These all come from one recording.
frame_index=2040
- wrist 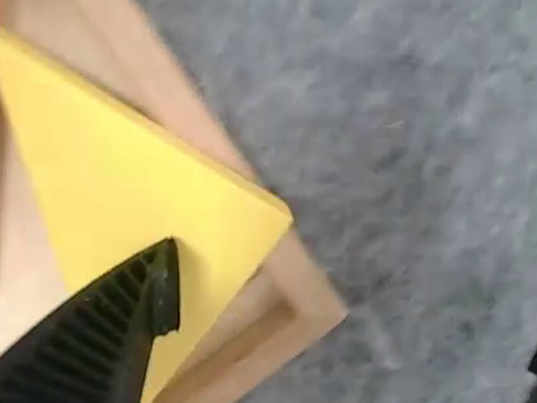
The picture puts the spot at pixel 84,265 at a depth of 12.5 centimeters.
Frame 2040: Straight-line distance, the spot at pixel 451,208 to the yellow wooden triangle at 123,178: 8.5 centimeters.
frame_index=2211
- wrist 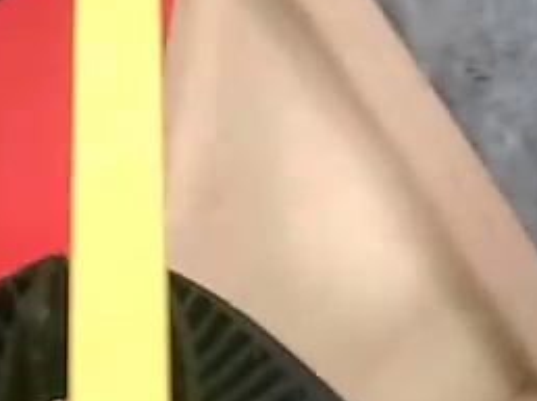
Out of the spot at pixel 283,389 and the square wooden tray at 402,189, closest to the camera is the spot at pixel 283,389.
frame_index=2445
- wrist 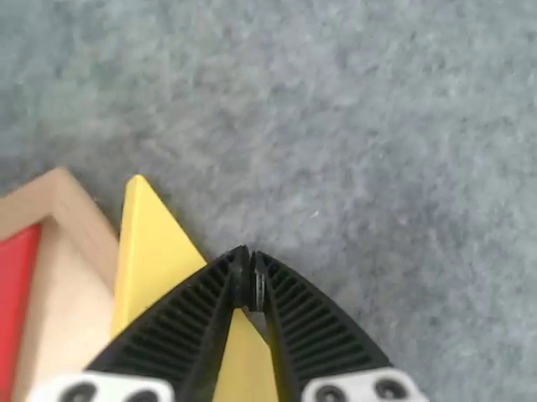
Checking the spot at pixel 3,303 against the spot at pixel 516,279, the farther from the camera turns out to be the spot at pixel 516,279.
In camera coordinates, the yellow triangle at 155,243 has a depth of 10.6 centimeters.
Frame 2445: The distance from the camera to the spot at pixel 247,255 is 12.2 centimeters.
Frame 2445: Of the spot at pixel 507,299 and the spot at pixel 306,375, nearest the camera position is the spot at pixel 306,375.
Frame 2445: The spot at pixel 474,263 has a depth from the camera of 14.9 centimeters.
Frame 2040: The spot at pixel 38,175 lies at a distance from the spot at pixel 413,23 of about 8.8 centimeters.
